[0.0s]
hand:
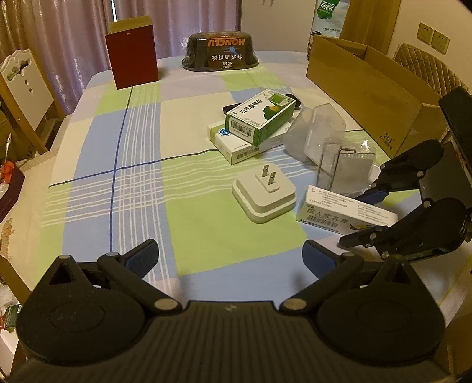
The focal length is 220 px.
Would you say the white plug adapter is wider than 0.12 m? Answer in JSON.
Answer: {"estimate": false}
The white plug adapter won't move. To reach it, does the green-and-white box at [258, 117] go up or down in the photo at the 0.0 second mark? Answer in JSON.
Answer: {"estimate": "down"}
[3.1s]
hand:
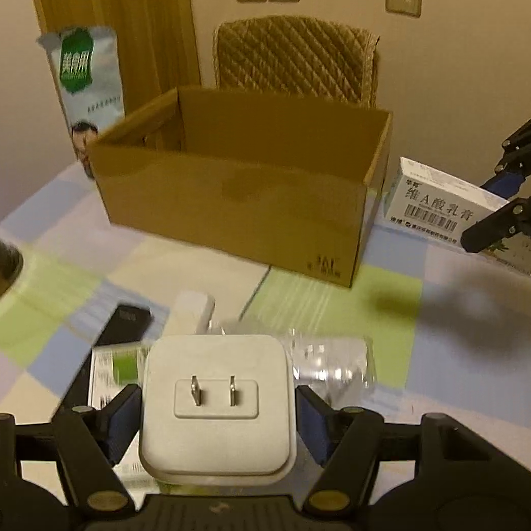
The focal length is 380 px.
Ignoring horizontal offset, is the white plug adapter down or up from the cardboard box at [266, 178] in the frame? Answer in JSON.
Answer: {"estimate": "down"}
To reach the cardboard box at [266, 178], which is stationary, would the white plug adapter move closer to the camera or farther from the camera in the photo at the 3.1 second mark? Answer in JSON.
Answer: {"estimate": "farther"}
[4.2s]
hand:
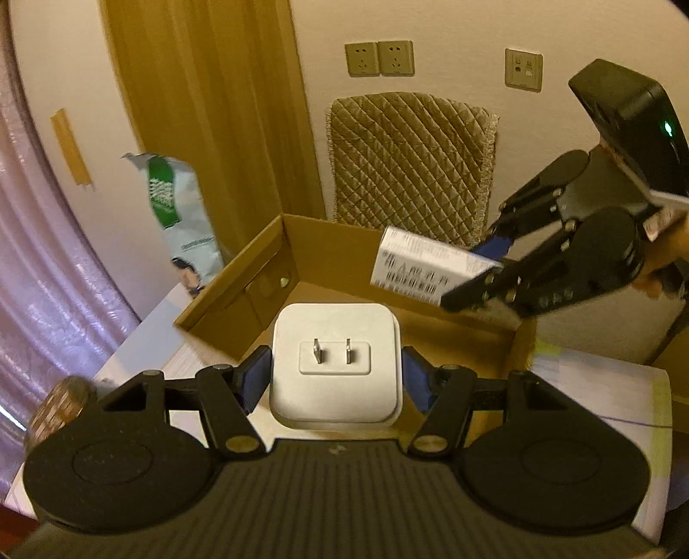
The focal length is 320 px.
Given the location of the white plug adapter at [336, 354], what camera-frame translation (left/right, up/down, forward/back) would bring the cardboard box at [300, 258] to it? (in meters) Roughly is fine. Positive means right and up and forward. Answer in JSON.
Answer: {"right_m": 0.05, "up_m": -0.06, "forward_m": -0.34}
